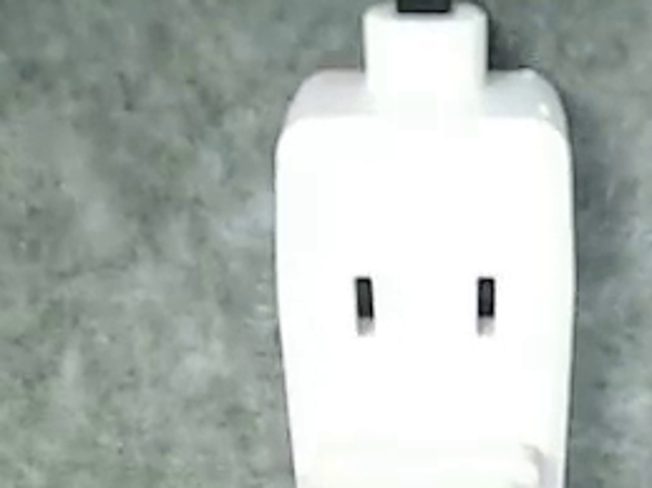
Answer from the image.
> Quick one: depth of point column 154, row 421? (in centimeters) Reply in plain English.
From where the picture was taken, point column 154, row 421 is about 13.9cm away.
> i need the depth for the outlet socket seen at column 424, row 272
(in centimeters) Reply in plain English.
The camera sees the outlet socket seen at column 424, row 272 at a depth of 10.8cm.
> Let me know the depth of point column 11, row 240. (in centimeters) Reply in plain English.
The depth of point column 11, row 240 is 13.3cm.
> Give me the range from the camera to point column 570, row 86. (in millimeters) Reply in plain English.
In camera coordinates, point column 570, row 86 has a depth of 110mm.
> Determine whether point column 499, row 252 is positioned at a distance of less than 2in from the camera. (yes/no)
No
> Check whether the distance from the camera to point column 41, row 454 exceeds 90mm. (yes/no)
Yes
